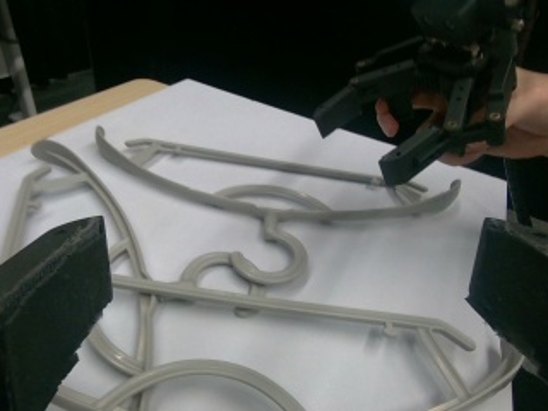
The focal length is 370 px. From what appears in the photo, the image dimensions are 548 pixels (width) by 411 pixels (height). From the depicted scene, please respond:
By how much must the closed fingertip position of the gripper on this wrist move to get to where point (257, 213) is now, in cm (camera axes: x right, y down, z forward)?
(-2.1, 0.1, 24.4)

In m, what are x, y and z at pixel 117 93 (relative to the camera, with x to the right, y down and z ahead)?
(-0.251, -0.180, 0.580)

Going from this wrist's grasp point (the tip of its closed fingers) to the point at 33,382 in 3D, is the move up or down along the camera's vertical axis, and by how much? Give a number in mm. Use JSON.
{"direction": "down", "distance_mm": 23}

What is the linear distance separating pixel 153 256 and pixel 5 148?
0.899 ft

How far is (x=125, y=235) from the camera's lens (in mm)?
310

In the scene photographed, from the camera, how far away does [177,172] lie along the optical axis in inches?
15.81

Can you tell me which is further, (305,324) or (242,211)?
(242,211)

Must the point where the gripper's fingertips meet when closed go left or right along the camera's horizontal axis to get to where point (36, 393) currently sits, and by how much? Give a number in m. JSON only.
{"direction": "left", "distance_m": 0.044}

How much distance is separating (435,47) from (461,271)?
0.637ft

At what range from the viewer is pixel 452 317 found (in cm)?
29.9

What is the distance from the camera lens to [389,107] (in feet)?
1.004

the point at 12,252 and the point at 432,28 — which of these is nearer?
the point at 432,28

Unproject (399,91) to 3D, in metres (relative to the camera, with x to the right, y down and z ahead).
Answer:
(0.097, -0.088, 0.290)

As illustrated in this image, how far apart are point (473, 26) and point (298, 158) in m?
0.247

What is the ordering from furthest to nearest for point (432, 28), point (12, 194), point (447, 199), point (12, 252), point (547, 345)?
1. point (447, 199)
2. point (12, 194)
3. point (12, 252)
4. point (432, 28)
5. point (547, 345)

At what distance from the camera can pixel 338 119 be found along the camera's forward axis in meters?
0.299

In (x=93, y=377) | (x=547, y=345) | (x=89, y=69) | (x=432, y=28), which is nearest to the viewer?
(x=547, y=345)

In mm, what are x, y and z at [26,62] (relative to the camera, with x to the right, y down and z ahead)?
(-1229, -711, 1764)

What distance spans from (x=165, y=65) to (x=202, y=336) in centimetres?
119.7

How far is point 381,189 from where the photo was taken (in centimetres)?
42.6

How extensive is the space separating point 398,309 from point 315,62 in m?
0.794

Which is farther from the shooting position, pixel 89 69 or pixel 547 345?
pixel 89 69

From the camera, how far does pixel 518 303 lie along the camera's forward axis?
0.258 ft

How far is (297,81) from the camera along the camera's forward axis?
996mm

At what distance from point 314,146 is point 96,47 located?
128.6 cm

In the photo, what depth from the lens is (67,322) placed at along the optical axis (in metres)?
0.068

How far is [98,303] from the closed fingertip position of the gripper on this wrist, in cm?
5.7
